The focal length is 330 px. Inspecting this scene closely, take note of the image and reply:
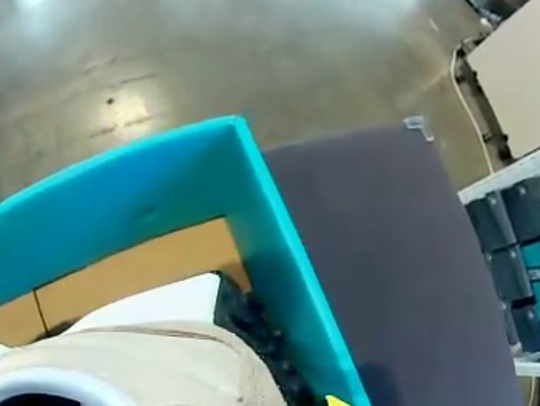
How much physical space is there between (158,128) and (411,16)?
6.796ft

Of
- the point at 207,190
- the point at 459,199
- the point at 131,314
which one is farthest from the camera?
the point at 459,199

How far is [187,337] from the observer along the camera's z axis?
0.282ft

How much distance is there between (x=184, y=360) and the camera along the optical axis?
0.076 meters

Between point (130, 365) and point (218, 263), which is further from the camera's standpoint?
point (218, 263)

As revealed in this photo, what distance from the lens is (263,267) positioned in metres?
0.242

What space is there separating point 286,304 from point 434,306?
0.235 meters

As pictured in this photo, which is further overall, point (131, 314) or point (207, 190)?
point (207, 190)

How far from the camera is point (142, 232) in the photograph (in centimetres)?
27.2

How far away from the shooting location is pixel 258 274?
0.854 feet

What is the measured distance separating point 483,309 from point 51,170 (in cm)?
140.2

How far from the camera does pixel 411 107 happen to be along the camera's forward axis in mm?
1612

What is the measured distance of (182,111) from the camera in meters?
1.288

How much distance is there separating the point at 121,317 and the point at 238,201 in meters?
0.152

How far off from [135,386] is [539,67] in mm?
2129

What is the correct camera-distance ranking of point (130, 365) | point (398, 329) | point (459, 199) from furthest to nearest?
point (459, 199) → point (398, 329) → point (130, 365)

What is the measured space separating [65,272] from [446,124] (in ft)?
6.246

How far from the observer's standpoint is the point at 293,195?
357mm

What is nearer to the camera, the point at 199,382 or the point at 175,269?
the point at 199,382

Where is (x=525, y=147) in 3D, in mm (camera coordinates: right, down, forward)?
(1481, -436, 1493)

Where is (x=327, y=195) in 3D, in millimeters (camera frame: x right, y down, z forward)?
(65, -10, 366)

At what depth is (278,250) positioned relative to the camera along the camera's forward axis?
0.651ft

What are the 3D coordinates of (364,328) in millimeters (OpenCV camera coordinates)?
(102, 132, 318)
